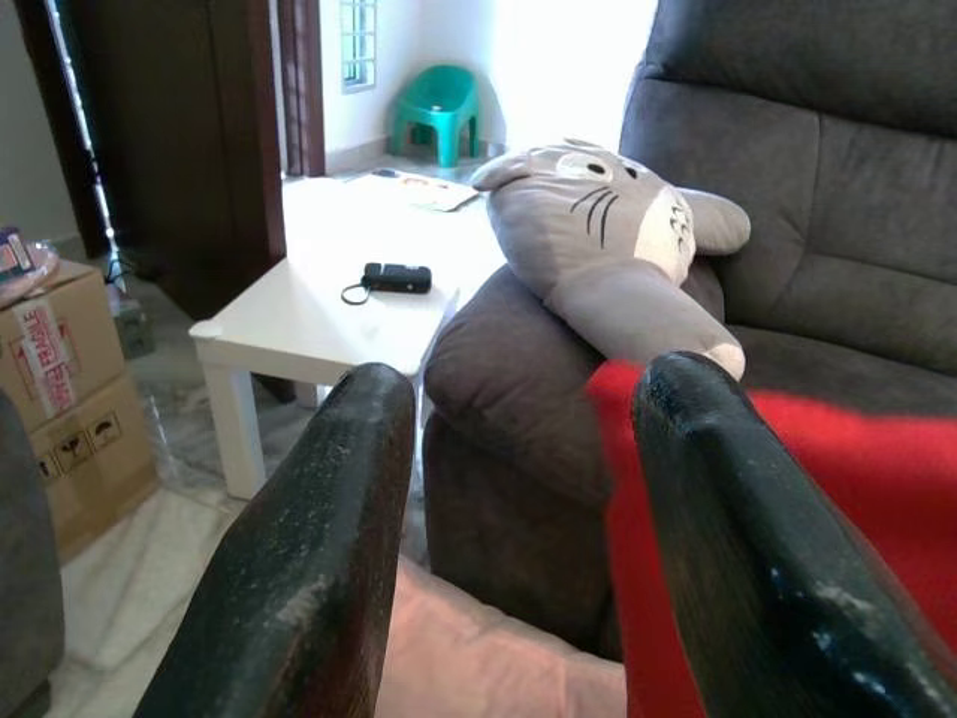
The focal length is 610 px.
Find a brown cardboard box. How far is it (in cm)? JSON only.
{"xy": [62, 352], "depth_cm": 85.5}
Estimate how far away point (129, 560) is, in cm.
95.7
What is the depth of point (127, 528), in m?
1.007
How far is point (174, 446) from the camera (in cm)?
118.0
